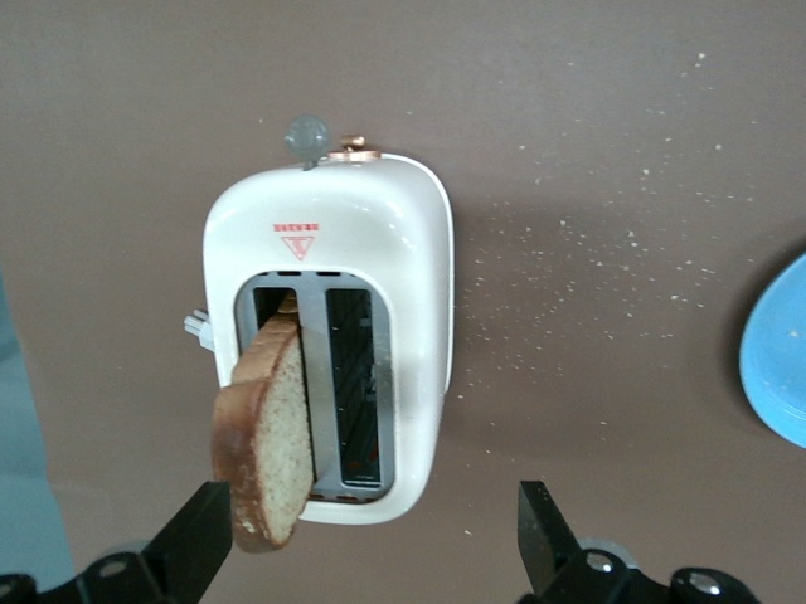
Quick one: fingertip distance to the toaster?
13.1cm
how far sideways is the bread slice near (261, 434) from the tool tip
5.6cm to the left
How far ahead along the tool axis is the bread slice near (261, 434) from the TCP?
5.6cm
